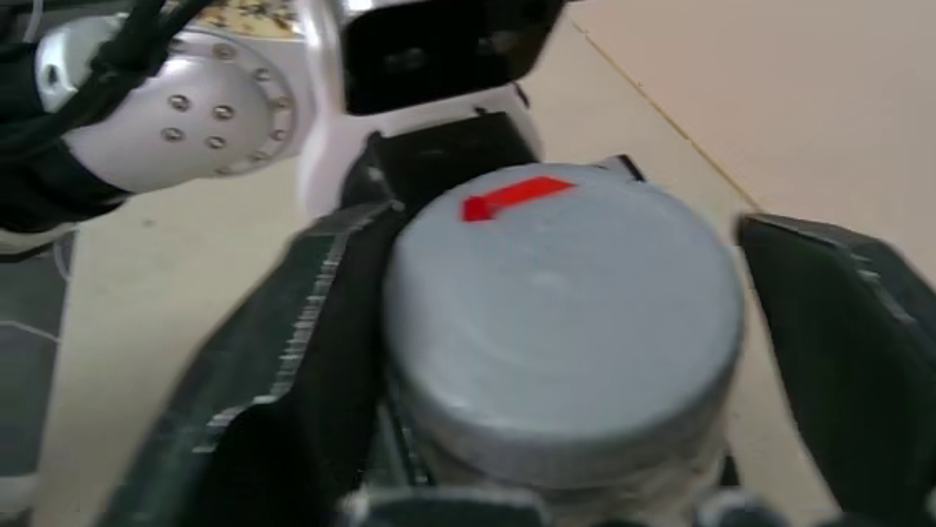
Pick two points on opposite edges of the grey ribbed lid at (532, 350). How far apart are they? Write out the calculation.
Real size ≈ 4.5 cm
Edge pixels: (388, 350), (742, 350)
Apparent size = 742 - 388 = 354 px
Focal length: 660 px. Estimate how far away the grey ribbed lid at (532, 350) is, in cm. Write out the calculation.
Distance from the camera = focal length * real size / apparent size = 660 * 4.5 / 354 = 8.4 cm
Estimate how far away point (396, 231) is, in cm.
10.1
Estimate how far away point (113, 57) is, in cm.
13.2
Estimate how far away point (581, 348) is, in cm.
8.0
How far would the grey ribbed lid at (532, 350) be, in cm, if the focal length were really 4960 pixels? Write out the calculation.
Distance from the camera = focal length * real size / apparent size = 4960 * 4.5 / 354 = 63.1 cm
